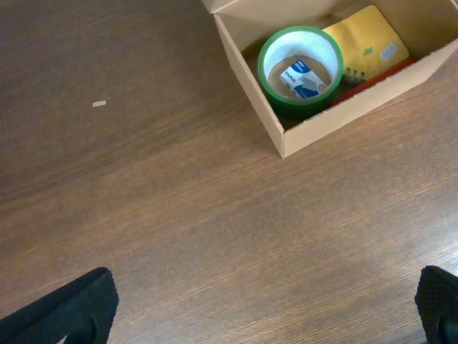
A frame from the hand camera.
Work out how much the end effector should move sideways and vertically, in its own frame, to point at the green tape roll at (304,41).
Right 3.9 cm, up 5.1 cm.

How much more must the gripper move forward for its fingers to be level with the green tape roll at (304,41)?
About 31.0 cm.

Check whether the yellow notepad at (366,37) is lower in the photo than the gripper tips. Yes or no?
No.

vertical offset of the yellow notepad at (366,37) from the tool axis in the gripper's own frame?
Up 5.5 cm.

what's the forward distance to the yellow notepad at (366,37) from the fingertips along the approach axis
About 32.4 cm.

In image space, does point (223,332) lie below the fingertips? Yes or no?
Yes.

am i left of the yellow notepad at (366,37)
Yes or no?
Yes.

